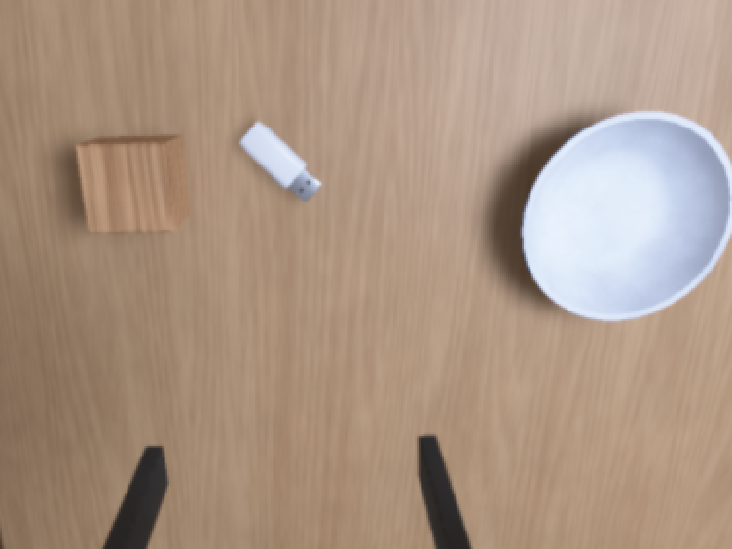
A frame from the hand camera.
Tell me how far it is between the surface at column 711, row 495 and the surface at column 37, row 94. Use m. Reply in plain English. That's roughly 0.447 m.
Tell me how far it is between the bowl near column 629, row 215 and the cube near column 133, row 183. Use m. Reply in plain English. That's roughly 0.248 m.
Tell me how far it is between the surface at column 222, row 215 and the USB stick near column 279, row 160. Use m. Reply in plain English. That's roughly 0.043 m.
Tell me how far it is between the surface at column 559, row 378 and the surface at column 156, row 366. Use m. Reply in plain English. That's roughly 0.231 m.
